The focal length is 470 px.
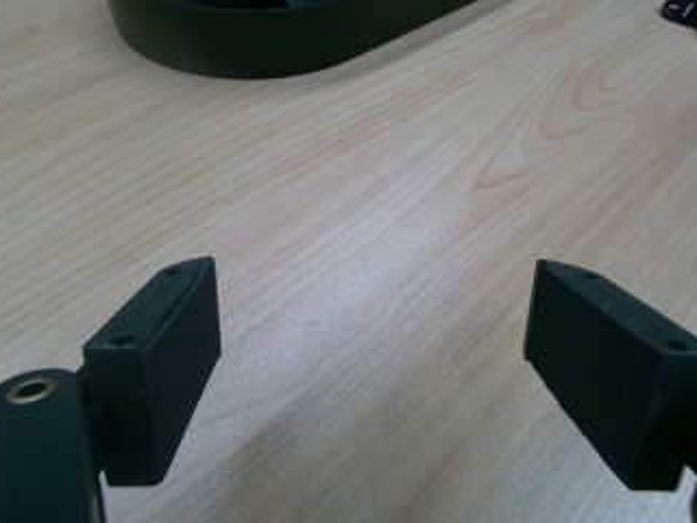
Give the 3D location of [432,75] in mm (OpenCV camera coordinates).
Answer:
(39, -87, 223)

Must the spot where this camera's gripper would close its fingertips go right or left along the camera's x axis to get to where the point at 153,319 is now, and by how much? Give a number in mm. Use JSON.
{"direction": "left", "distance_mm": 35}

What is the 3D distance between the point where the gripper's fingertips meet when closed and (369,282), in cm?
3.5

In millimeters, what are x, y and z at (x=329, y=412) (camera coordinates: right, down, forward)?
(-5, 39, 123)

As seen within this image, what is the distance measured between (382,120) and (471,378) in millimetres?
115

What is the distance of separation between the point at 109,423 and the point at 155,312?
17mm

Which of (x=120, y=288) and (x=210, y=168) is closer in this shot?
(x=120, y=288)

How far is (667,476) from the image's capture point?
72 millimetres

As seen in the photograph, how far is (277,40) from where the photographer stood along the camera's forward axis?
200 millimetres

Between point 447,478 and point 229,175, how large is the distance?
123mm

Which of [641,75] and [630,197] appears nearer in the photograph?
[630,197]

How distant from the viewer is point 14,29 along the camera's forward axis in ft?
0.748

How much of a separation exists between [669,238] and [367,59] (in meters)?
0.148

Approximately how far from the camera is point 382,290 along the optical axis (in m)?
0.147

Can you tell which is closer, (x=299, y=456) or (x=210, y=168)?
(x=299, y=456)

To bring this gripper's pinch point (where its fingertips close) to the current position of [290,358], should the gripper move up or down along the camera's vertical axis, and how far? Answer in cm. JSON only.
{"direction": "down", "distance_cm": 1.9}

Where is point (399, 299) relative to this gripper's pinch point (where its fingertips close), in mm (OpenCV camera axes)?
(11, 4, 32)

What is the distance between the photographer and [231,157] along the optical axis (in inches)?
7.06

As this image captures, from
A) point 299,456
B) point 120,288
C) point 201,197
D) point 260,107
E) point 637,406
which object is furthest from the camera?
point 260,107

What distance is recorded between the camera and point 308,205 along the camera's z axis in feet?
0.547

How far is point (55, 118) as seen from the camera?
18.8 centimetres

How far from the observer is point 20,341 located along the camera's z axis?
0.421 feet

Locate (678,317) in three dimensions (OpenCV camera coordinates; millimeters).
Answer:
(101, 17, 148)

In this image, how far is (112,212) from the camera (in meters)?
0.159

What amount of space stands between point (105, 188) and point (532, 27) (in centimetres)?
22.9

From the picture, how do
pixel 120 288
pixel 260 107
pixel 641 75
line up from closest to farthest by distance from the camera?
pixel 120 288, pixel 260 107, pixel 641 75

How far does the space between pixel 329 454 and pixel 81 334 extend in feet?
0.255
